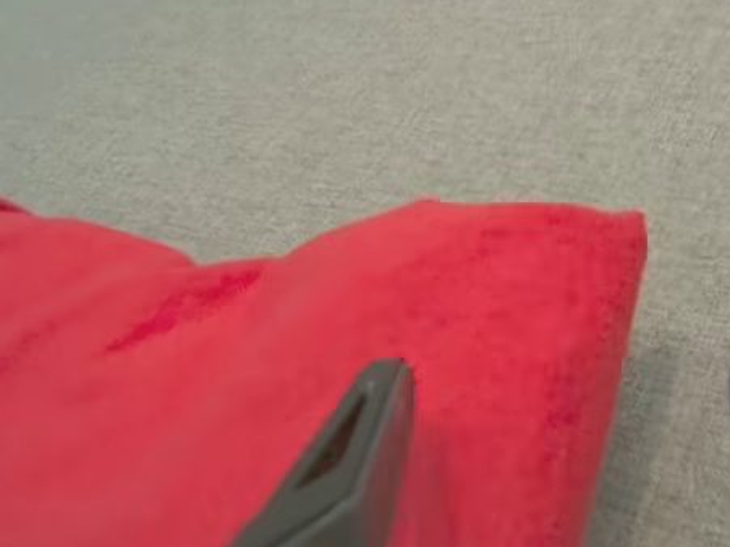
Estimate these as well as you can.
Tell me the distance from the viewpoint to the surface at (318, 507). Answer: Estimated at 0.082 meters.
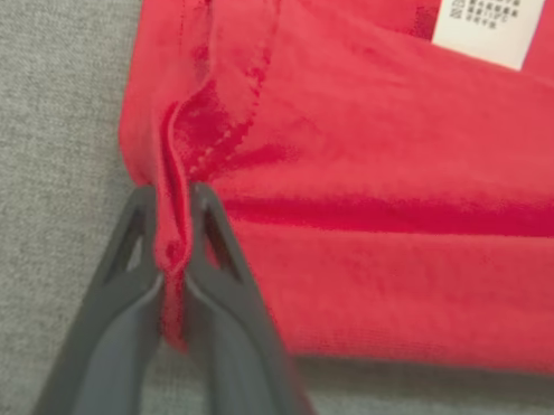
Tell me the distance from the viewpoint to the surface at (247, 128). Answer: Estimated at 0.122 meters.
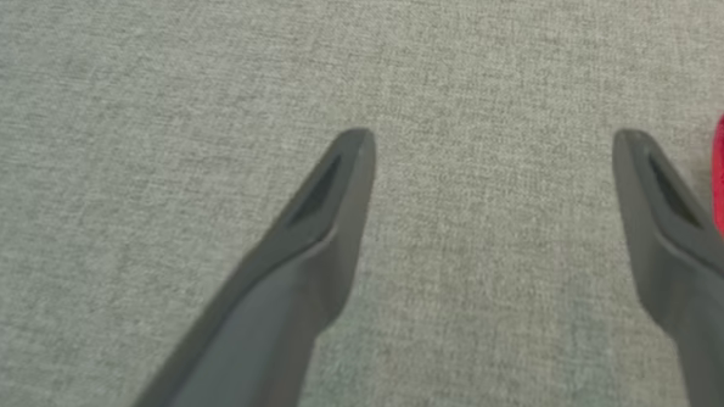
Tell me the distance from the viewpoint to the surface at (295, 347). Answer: Estimated at 0.081 meters.
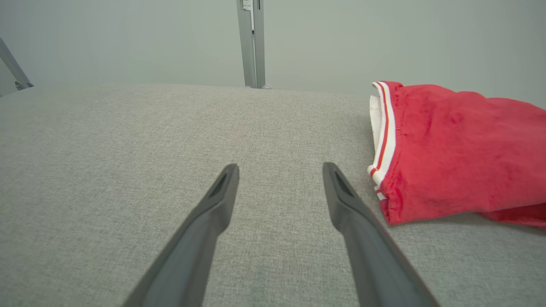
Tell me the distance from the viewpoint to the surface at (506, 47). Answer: Estimated at 0.565 meters.
